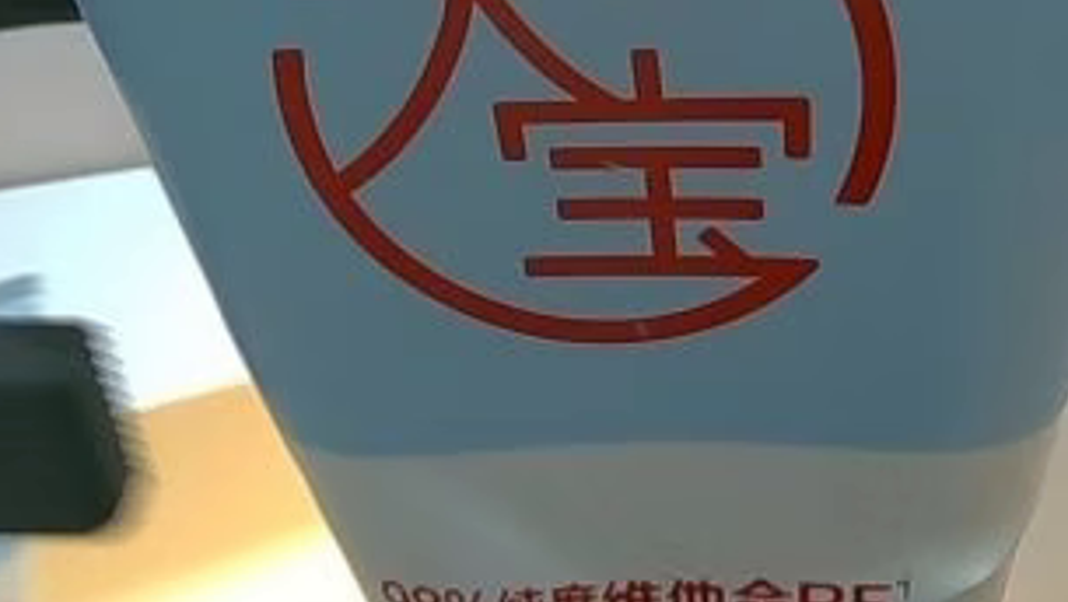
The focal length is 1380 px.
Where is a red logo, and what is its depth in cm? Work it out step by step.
Pixel: (677, 257)
Edges: (274, 59), (894, 59)
Apparent span = 894 - 274 = 620 px
Physical span: about 3.6 cm
Distance = focal length * physical span / apparent span = 1380 * 3.6 / 620 = 8.0 cm
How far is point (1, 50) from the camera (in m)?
0.70
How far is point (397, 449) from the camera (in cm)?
10.0
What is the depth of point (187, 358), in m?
0.60
